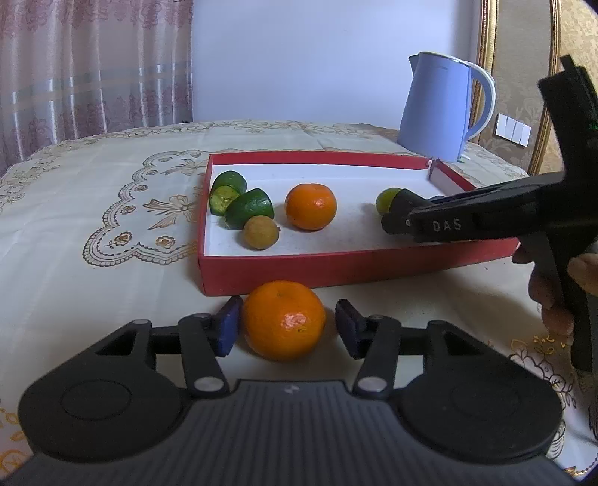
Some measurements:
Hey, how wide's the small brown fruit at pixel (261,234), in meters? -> Approx. 0.026 meters
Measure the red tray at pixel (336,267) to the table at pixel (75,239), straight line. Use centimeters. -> Approx. 23.6 centimeters
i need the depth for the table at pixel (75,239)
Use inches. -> Approx. 8.1 inches
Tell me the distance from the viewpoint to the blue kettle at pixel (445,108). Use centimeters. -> Approx. 46.1 centimeters
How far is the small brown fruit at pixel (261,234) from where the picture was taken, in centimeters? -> Approx. 20.5 centimeters
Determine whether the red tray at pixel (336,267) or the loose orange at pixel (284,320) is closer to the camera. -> The loose orange
